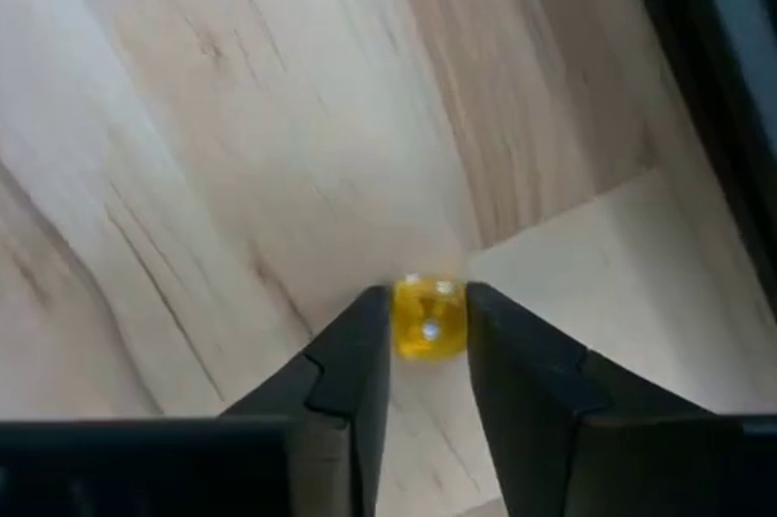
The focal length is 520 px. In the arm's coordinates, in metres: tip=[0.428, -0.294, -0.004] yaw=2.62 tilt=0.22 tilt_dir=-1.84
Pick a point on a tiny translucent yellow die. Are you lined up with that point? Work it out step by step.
Tiny translucent yellow die: at (431, 310)
Where the gripper would land: (437, 312)
Gap right in the image ~ -0.001 m
Gap up in the image ~ 0.003 m
Image right, in the arm's axes = (cos(yaw), sin(yaw)) = (cos(2.62), sin(2.62)) = (-0.867, 0.498)
Image up, in the arm's axes = (-sin(yaw), cos(yaw)) = (-0.498, -0.867)
Move = gap right * image right + gap up * image up = -0.001 * (-0.867, 0.498) + 0.003 * (-0.498, -0.867) = (-0.001, -0.003) m
Target = tip + move = (0.428, -0.294) + (-0.001, -0.003) = (0.427, -0.297) m
Length of the move = sqrt((-0.001)**2 + (-0.003)**2) = 0.003 m
Lined up (within 0.02 m)? 0.003 < 0.02, so yes
